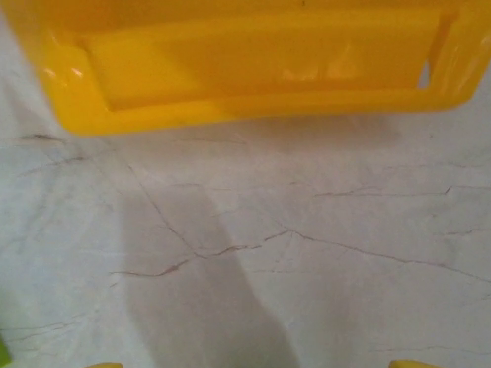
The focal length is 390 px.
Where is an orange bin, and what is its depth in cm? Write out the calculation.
Pixel: (124, 63)
Opposite edges: (34, 65), (486, 65)
Size in the image = 486 - 34 = 452 px
Actual size ~ 11.7 cm
Depth = focal length * actual size / size in the image = 390 * 11.7 / 452 = 10.1 cm
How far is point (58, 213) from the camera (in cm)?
14.5
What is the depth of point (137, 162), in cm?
14.5
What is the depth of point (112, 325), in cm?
14.6
